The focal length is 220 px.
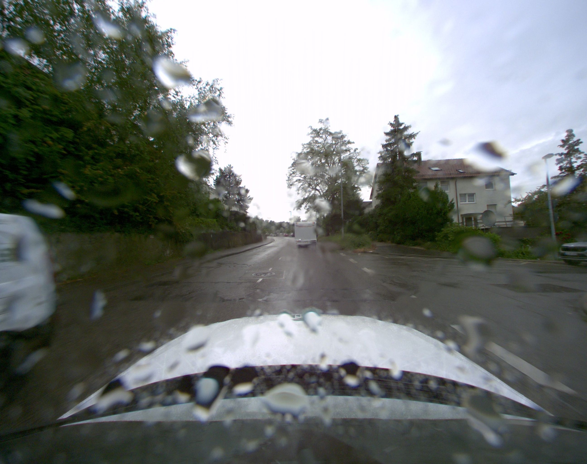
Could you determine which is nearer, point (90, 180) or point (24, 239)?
point (24, 239)

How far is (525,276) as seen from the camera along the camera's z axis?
24.1ft

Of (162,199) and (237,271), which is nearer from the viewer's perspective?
(237,271)

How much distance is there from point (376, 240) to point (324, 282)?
65.7 ft

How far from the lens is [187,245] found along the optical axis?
1378cm

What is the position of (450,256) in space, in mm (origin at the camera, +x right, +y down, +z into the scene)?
(8677, 1456, 12451)

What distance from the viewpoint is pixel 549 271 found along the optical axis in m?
8.14

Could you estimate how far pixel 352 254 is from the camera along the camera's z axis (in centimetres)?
1447

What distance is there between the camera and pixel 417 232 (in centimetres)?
1750

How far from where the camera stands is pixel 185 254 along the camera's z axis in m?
13.6

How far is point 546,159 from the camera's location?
42.5ft

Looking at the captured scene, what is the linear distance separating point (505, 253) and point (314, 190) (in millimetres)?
27723

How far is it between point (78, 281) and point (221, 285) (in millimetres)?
4072

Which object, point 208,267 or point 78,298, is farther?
point 208,267

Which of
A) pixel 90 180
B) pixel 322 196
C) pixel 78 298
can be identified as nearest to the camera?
pixel 78 298

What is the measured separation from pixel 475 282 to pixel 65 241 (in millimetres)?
9073

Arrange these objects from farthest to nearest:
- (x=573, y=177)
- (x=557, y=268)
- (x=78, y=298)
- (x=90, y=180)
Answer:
(x=573, y=177) → (x=557, y=268) → (x=90, y=180) → (x=78, y=298)

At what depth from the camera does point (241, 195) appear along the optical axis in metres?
26.8

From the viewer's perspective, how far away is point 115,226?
9196 millimetres

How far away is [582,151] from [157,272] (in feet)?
81.7

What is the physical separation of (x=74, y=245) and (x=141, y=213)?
28.8ft

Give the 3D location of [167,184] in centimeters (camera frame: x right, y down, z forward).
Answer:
(-648, -229, 1098)

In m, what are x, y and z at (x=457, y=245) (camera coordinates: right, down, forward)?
(10.66, 0.94, 14.69)
